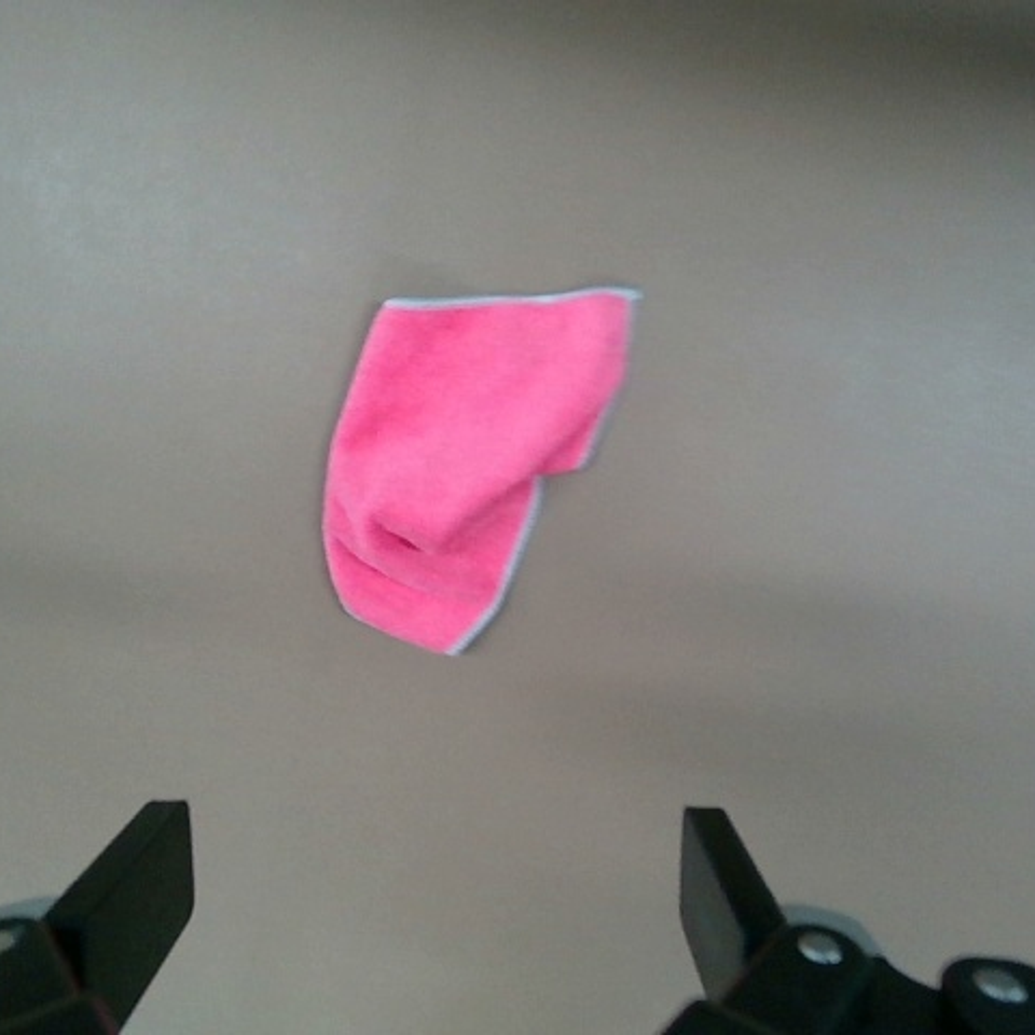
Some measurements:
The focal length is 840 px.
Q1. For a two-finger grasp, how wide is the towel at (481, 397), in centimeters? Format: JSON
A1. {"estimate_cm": 12.8}

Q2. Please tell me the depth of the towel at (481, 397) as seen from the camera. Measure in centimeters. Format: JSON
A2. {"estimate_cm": 49.9}

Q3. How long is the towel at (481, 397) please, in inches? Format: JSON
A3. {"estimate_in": 8.7}

